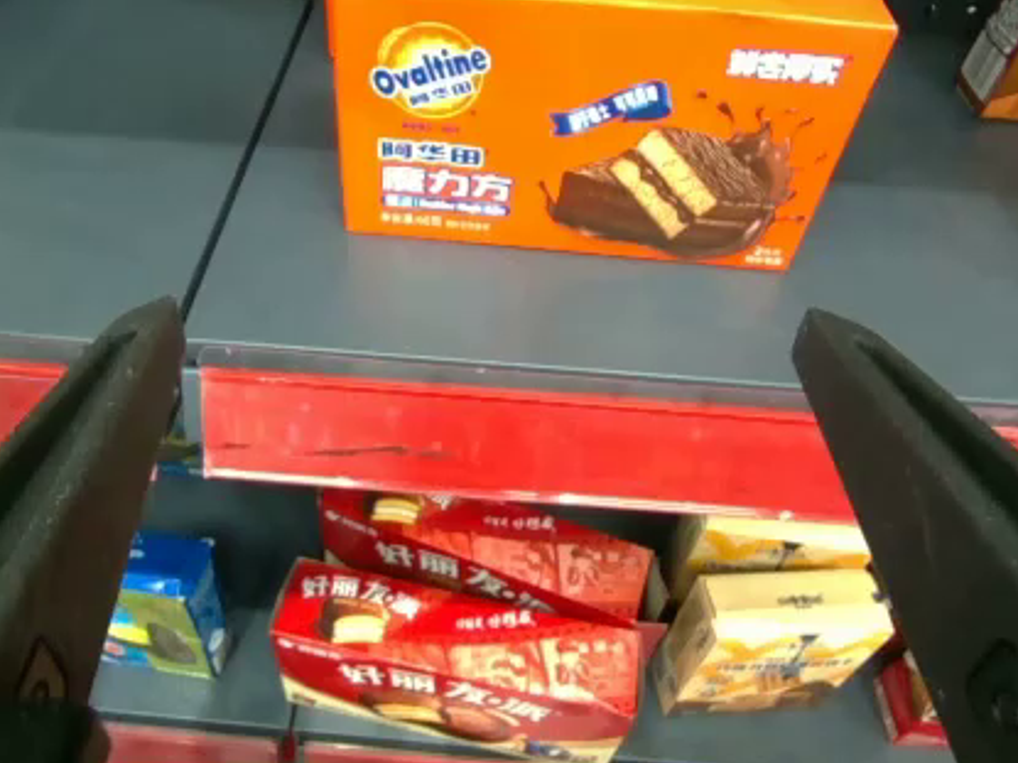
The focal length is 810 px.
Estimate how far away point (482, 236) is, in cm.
30.3
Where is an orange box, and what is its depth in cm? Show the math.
Position in the image: (602, 106)
Edge pixels: (336, 86), (855, 124)
Span in pixels = sqrt((855 - 336)^2 + (124 - 86)^2) = 520 px
Actual span ≈ 16.8 cm
Depth = focal length * actual span / span in pixels = 810 * 16.8 / 520 = 26.2 cm
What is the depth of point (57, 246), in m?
0.306
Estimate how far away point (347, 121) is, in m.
0.278
